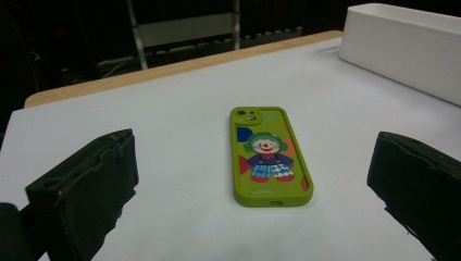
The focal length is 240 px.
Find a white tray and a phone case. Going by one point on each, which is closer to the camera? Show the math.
White tray: at (400, 41), depth: about 37.5 cm
Phone case: at (273, 182), depth: about 22.5 cm
Depths: 22.5 < 37.5
Closer: phone case
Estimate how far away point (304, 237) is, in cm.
19.3
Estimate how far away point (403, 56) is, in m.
0.378
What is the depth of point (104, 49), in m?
1.922
